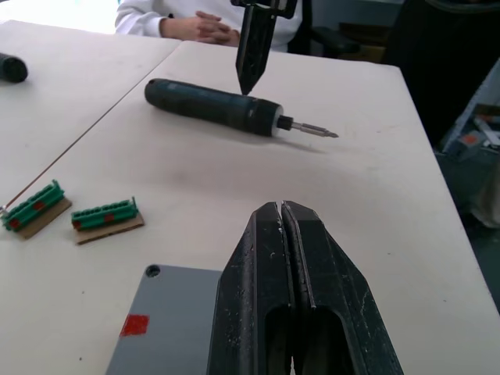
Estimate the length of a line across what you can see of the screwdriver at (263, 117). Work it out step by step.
Physical size ≈ 23.8 cm
Endpoints: (144, 89), (337, 135)
Apparent size = √((337 − 144)² + (135 − 89)²) = 198 px
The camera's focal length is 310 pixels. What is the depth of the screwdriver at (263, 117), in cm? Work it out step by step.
Depth = focal length × physical size / apparent size = 310 × 23.8 / 198 = 37.3 cm
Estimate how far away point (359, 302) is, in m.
0.06
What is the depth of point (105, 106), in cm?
39.5
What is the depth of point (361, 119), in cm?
39.7
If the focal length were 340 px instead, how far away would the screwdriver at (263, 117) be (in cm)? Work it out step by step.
Depth = focal length × physical size / apparent size = 340 × 23.8 / 198 = 40.9 cm
